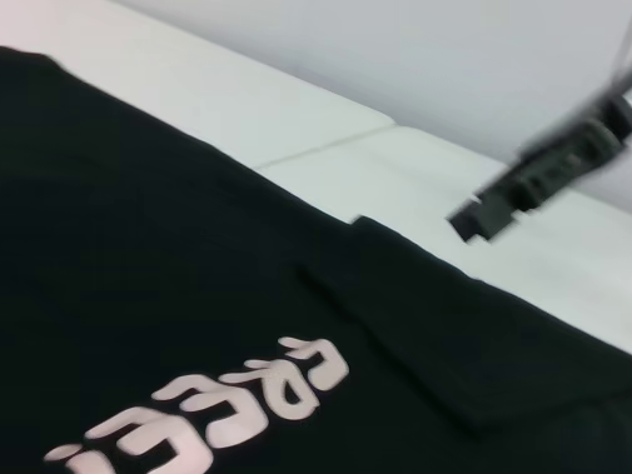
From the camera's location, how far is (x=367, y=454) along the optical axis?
0.355 meters

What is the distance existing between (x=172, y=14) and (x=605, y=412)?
79.2 cm

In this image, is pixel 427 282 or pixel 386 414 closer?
pixel 386 414

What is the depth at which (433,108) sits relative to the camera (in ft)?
2.933

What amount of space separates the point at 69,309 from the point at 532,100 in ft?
1.975

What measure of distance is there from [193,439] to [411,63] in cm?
65.4

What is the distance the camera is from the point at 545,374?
0.455m

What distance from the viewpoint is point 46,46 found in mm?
799

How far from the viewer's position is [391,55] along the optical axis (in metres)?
0.899

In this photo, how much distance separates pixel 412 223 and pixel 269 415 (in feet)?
1.010

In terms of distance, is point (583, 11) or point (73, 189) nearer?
point (73, 189)

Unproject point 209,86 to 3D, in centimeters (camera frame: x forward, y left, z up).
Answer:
(82.2, 11.4, 16.1)

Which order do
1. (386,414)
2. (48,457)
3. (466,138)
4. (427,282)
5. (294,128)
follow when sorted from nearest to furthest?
(48,457) → (386,414) → (427,282) → (294,128) → (466,138)

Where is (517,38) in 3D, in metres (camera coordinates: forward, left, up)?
(0.827, -0.215, 0.213)

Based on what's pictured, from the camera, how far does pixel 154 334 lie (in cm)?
39.6

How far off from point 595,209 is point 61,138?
0.521m

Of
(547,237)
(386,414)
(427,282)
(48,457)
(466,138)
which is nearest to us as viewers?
(48,457)

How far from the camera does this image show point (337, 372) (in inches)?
15.96

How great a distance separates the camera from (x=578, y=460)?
392mm

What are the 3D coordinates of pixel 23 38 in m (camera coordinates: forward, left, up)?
(0.805, 0.305, 0.208)

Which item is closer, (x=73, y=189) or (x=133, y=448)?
(x=133, y=448)

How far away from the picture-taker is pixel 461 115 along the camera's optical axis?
2.891 ft

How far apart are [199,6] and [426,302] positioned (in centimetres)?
65.1
